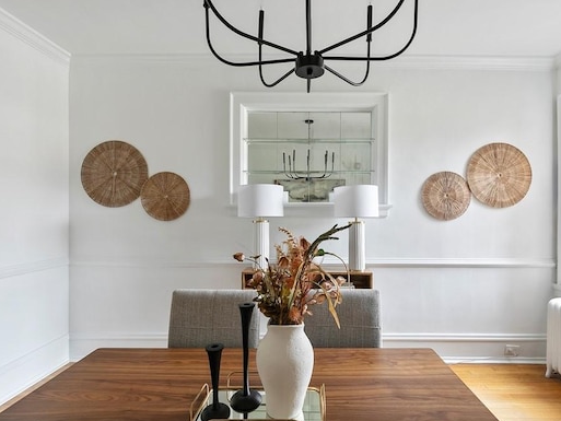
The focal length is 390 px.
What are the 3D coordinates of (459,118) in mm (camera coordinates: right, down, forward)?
(1484, -759, 3178)

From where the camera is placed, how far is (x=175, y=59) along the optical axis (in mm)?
3292

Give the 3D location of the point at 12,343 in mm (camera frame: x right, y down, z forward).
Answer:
(-1779, 890, 2740)

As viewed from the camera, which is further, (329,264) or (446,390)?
(329,264)

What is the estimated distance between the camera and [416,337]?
317 cm

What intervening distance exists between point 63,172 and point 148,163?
666 millimetres

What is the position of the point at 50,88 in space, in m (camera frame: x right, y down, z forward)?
(-1.76, -0.94, 3.16)

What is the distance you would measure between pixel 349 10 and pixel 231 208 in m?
1.69

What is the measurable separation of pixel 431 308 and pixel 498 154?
4.53ft

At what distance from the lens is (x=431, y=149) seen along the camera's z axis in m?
3.19

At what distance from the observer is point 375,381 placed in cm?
125

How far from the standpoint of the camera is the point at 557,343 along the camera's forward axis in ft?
8.78

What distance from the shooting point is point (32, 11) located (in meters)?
2.64

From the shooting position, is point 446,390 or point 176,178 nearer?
point 446,390

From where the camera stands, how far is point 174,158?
3.31 m

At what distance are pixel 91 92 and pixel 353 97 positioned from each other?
2.16 m

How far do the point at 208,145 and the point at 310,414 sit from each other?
258 centimetres

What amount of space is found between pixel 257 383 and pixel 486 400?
6.48 ft

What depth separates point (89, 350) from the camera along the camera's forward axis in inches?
131

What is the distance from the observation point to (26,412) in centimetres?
110
